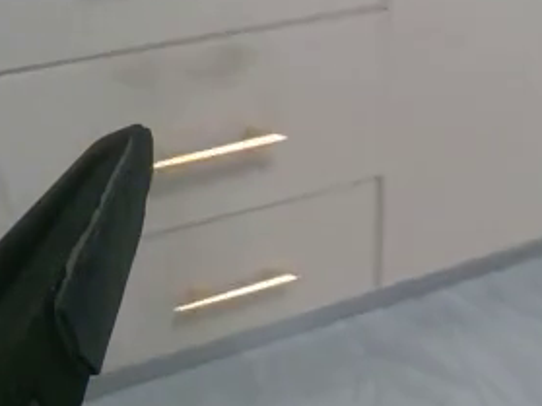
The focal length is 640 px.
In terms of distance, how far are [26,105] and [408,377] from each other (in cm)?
57.1

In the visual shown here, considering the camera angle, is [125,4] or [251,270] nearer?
[125,4]

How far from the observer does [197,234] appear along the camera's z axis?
2.523 feet

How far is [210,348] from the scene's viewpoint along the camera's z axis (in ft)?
2.95

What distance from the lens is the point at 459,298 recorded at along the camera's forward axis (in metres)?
0.92

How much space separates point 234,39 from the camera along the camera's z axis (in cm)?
61.3

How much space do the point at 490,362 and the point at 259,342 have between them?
12.56 inches

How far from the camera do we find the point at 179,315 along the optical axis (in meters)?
0.86

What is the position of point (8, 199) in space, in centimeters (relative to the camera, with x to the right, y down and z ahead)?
(-25.5, -0.5, 66.2)

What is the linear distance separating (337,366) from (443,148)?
32.3cm

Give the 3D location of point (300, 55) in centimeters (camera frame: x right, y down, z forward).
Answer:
(3.1, -15.3, 64.7)

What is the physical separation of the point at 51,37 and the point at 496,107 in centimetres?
52.2

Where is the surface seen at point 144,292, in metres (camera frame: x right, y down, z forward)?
(-0.150, 0.107, 0.805)

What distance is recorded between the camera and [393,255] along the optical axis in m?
0.92

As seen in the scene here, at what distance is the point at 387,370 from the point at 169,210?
364 millimetres

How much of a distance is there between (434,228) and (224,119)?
388 millimetres

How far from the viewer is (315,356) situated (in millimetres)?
871

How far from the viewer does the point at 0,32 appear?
54.9 cm

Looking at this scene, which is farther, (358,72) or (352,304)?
(352,304)

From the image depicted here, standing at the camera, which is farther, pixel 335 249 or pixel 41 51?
pixel 335 249

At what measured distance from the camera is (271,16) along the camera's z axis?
0.61 metres
